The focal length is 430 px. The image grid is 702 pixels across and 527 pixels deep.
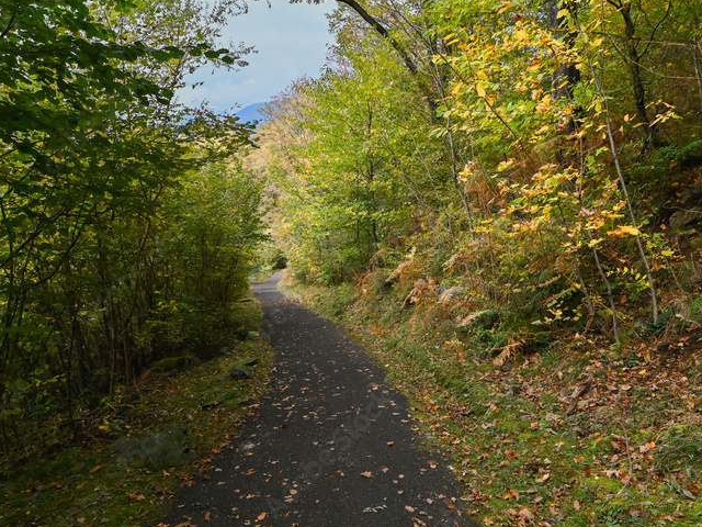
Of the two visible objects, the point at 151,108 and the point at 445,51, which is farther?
the point at 445,51

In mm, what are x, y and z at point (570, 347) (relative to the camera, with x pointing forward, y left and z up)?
(6139, -3297, -1245)

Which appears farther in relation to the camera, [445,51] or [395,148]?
[395,148]

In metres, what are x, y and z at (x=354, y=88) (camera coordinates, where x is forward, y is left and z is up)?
(13.13, -0.18, 5.45)

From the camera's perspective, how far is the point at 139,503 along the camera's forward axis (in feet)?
15.5

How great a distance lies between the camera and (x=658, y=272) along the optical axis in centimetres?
626

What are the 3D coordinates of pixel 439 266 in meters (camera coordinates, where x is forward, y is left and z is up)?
(10.55, -2.26, -0.06)

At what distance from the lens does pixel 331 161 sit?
1456 centimetres

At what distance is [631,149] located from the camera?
7.42 m

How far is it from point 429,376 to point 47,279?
5.89 metres

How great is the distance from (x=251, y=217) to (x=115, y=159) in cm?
793

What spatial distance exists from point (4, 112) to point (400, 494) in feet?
15.4

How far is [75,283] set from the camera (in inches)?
216

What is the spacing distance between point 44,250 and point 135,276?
253 centimetres

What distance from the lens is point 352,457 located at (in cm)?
547

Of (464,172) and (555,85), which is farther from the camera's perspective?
(555,85)

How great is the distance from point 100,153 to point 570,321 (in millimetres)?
6847

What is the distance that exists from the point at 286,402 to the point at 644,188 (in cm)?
738

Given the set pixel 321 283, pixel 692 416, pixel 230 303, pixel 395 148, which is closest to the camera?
pixel 692 416

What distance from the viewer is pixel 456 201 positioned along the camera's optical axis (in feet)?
32.9

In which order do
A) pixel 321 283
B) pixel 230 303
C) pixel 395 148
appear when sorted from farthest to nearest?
pixel 321 283 > pixel 230 303 > pixel 395 148

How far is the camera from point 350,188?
1467 cm

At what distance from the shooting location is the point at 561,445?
4528mm
